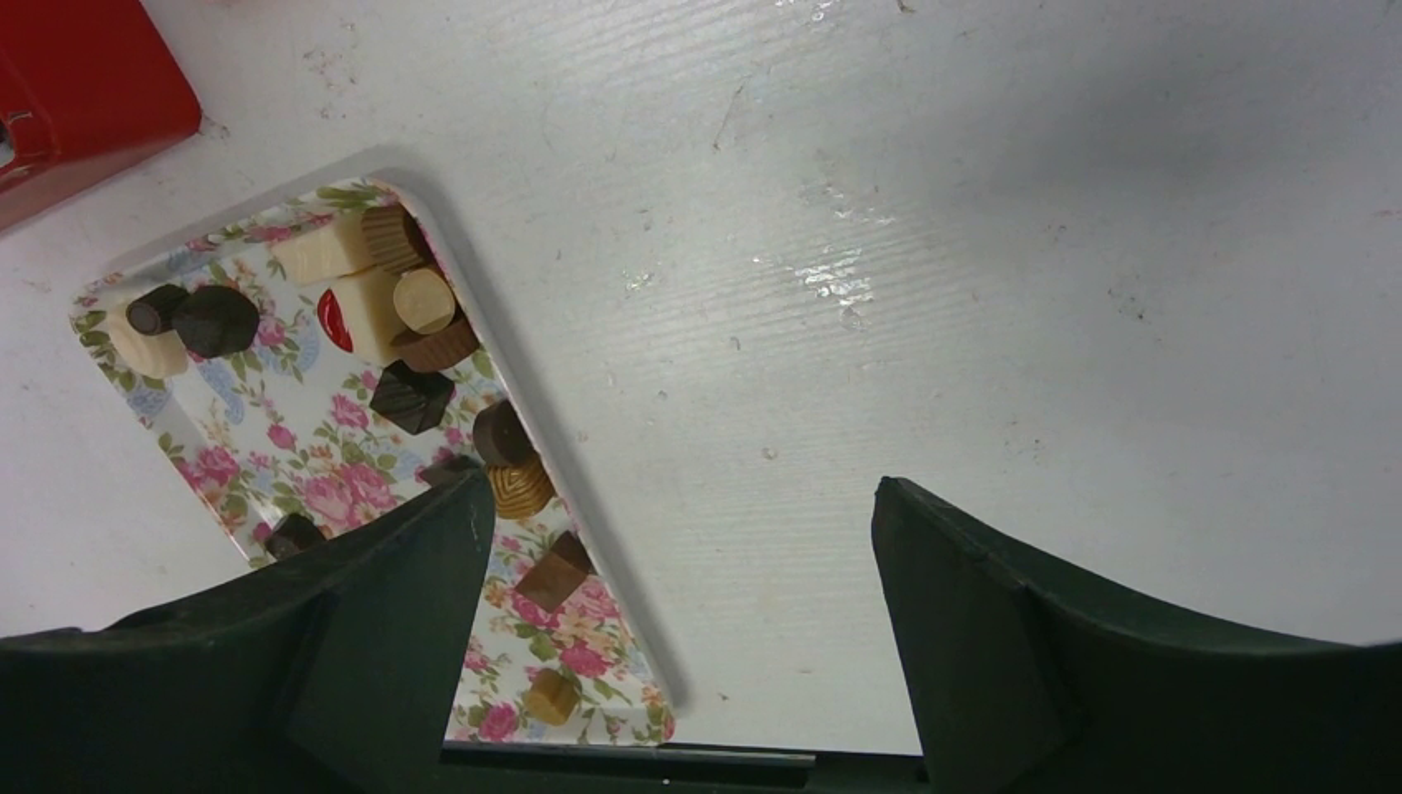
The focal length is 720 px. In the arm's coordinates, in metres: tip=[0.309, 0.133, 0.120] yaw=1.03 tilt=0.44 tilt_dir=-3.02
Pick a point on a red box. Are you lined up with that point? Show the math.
Red box: at (100, 106)
Spot straight below the gripper: (778, 289)
Error right in the picture ≈ -0.224 m
Error up in the picture ≈ 0.054 m
Picture right, in the arm's axes = (cos(yaw), sin(yaw)) = (cos(1.03), sin(1.03)) = (0.515, 0.857)
Picture up, in the arm's axes = (-sin(yaw), cos(yaw)) = (-0.857, 0.515)
Move = error right · picture right + error up · picture up = -0.224 · (0.515, 0.857) + 0.054 · (-0.857, 0.515) = (-0.162, -0.164) m
New position = tip + move = (0.309, 0.133) + (-0.162, -0.164) = (0.147, -0.031) m
Distance to move = √((-0.162)² + (-0.164)²) = 0.231 m
Lined up (within 0.02 m)? 0.231 ≥ 0.02, so no
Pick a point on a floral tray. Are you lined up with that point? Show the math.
Floral tray: at (265, 429)
Spot straight below the gripper: (778, 289)
Error right in the picture ≈ -0.244 m
Error up in the picture ≈ -0.097 m
Picture right, in the arm's axes = (cos(yaw), sin(yaw)) = (cos(1.03), sin(1.03)) = (0.515, 0.857)
Picture up, in the arm's axes = (-sin(yaw), cos(yaw)) = (-0.857, 0.515)
Move = error right · picture right + error up · picture up = -0.244 · (0.515, 0.857) + (-0.097) · (-0.857, 0.515) = (-0.043, -0.259) m
New position = tip + move = (0.309, 0.133) + (-0.043, -0.259) = (0.266, -0.126) m
Distance to move = √((-0.043)² + (-0.259)²) = 0.263 m
Lined up (within 0.02 m)? 0.263 ≥ 0.02, so no
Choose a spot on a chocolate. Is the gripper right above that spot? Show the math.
Chocolate: at (410, 396)
Spot straight below the gripper: (778, 289)
Error right in the picture ≈ -0.142 m
Error up in the picture ≈ -0.054 m
Picture right, in the arm's axes = (cos(yaw), sin(yaw)) = (cos(1.03), sin(1.03)) = (0.515, 0.857)
Picture up, in the arm's axes = (-sin(yaw), cos(yaw)) = (-0.857, 0.515)
Move = error right · picture right + error up · picture up = -0.142 · (0.515, 0.857) + (-0.054) · (-0.857, 0.515) = (-0.027, -0.150) m
New position = tip + move = (0.309, 0.133) + (-0.027, -0.150) = (0.282, -0.017) m
Distance to move = √((-0.027)² + (-0.150)²) = 0.152 m
Lined up (within 0.02 m)? 0.152 ≥ 0.02, so no
